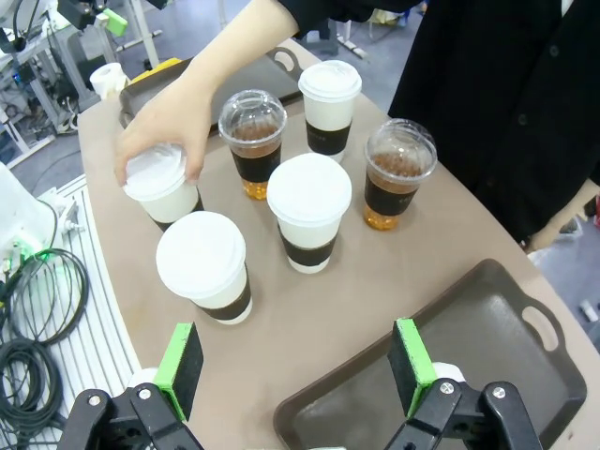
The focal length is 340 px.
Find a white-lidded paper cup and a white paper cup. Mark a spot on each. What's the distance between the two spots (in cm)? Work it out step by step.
White-lidded paper cup: pixel (201, 252), depth ≈ 30.7 cm
White paper cup: pixel (157, 183), depth ≈ 28.3 cm
Difference in the image plane ≈ 7.2 cm
Depth difference = 30.7 − 28.3 = 2.4 cm
Straight-line distance = √(difference in the image plane² + depth difference²) = √(7.2² + 2.4²) = 7.6 cm
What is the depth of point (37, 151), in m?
1.943
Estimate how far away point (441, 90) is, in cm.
51.8
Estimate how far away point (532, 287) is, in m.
0.455
